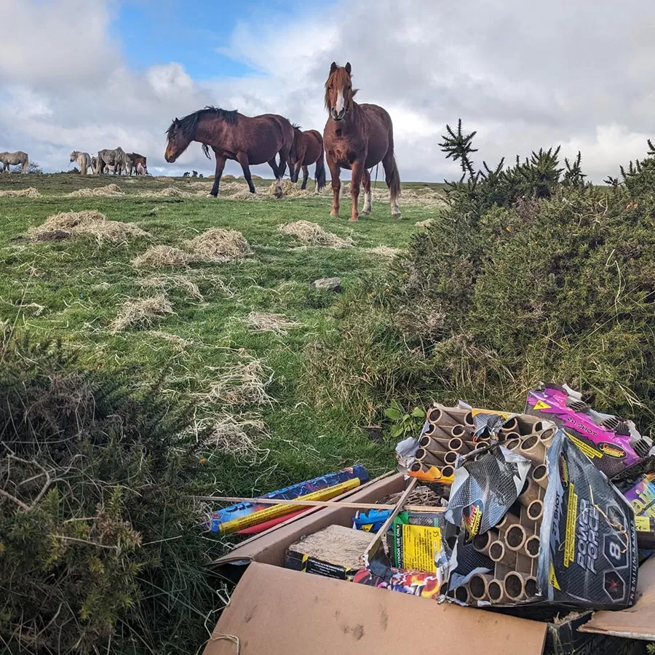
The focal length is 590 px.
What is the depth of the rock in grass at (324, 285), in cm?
736.7
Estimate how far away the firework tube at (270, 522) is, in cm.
284.6
